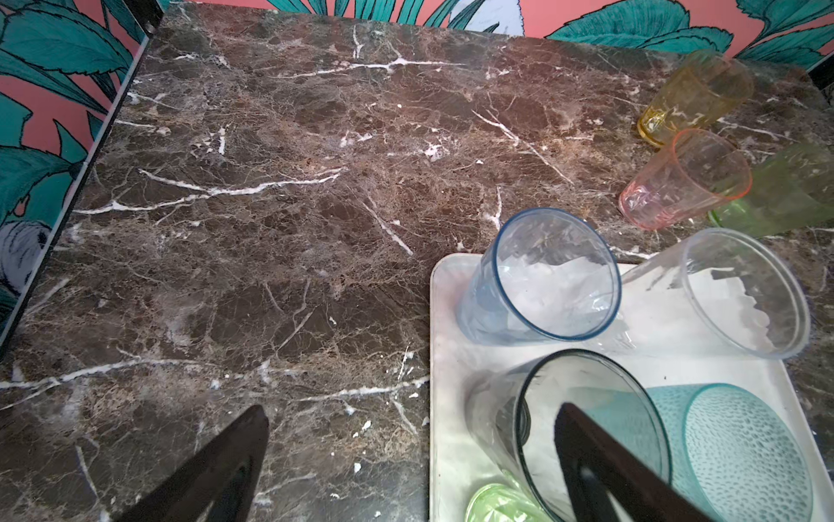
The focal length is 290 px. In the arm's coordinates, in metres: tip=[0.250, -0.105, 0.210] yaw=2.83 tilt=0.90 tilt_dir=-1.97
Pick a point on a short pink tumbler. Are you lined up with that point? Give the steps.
Short pink tumbler: at (693, 183)
Spot straight below the gripper: (381, 404)
Offset right in the image: about 0.302 m
Offset up in the image: about 0.184 m
Image right, in the arm's axes = (cos(yaw), sin(yaw)) = (cos(2.83), sin(2.83)) = (-0.952, 0.307)
Image up, in the arm's axes = (-sin(yaw), cos(yaw)) = (-0.307, -0.952)
Move = offset right * image right + offset up * image up = 0.302 * (-0.952, 0.307) + 0.184 * (-0.307, -0.952) = (-0.344, -0.082) m
Target = tip + move = (0.250, -0.105) + (-0.344, -0.082) = (-0.094, -0.187) m
Length of the move = sqrt((-0.344)^2 + (-0.082)^2) = 0.354 m
Lined up (within 0.02 m)? 0.354 >= 0.02, so no
